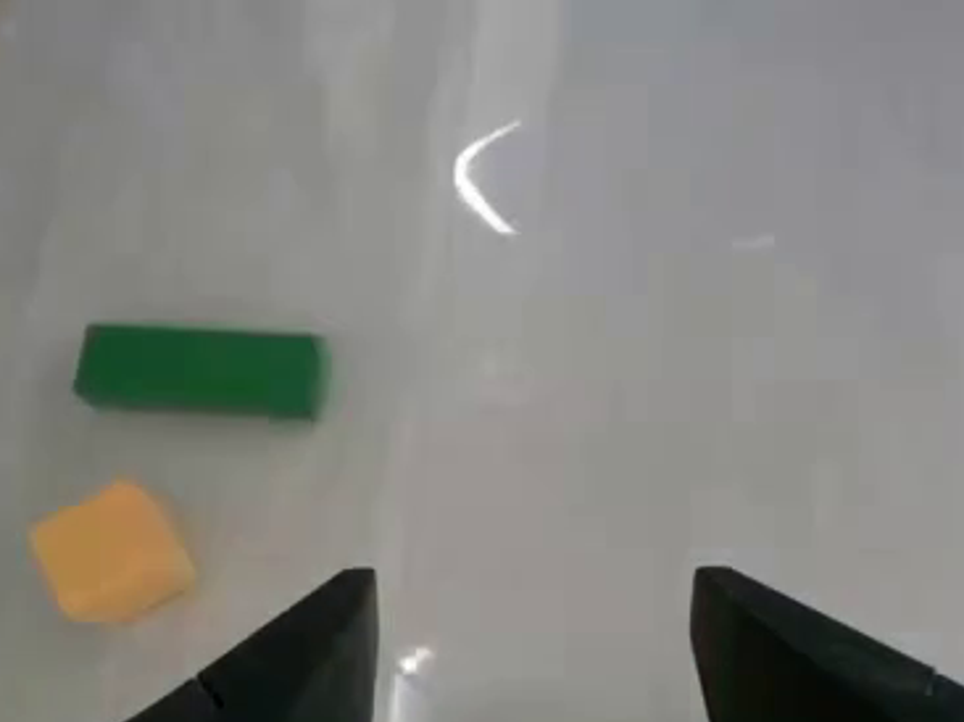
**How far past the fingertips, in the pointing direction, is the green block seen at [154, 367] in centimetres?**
15.9

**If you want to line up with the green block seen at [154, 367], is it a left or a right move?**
left

